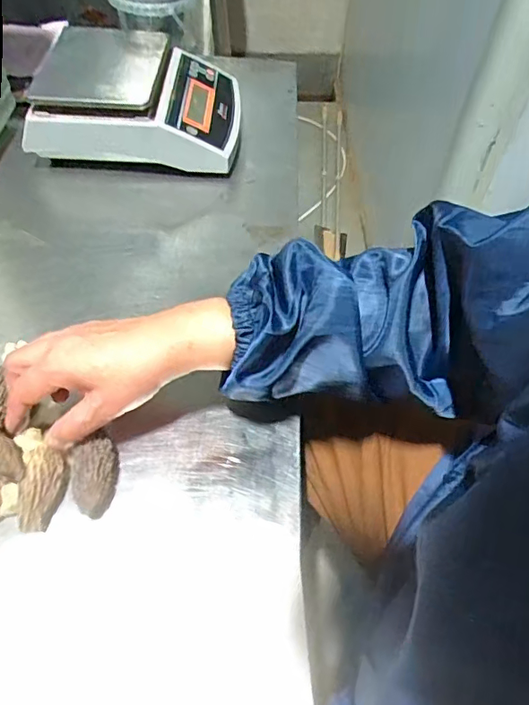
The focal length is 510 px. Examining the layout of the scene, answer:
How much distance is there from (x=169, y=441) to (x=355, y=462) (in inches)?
7.52

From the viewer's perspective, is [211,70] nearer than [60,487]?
No

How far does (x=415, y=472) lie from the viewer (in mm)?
475

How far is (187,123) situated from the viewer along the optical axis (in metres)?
0.61

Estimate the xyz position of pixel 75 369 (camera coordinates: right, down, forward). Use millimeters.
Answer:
(-133, 12, 356)

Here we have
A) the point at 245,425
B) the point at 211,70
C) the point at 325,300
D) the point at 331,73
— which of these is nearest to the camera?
the point at 325,300

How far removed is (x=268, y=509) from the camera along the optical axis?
0.40m

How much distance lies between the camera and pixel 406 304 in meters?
0.33

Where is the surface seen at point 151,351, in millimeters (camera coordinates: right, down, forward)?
(-80, -1, 356)

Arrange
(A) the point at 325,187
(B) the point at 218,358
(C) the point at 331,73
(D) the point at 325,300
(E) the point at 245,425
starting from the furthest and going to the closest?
(C) the point at 331,73 → (A) the point at 325,187 → (E) the point at 245,425 → (B) the point at 218,358 → (D) the point at 325,300

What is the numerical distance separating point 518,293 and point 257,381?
0.565 feet

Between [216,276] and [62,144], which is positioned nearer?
[216,276]

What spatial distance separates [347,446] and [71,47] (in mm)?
612

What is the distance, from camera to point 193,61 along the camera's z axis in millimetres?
673

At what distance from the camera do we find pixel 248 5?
6.103 feet

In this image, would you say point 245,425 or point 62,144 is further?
point 62,144

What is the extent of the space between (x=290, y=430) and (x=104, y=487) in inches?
6.18

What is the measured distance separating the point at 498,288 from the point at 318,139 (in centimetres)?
171.8

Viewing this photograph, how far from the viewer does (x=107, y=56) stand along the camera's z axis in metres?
0.64

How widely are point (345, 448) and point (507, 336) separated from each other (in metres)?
0.27

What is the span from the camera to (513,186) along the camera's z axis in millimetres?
882

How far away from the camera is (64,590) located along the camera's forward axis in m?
0.41

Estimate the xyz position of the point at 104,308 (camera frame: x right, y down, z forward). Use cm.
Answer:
(-16.2, -4.5, 51.4)
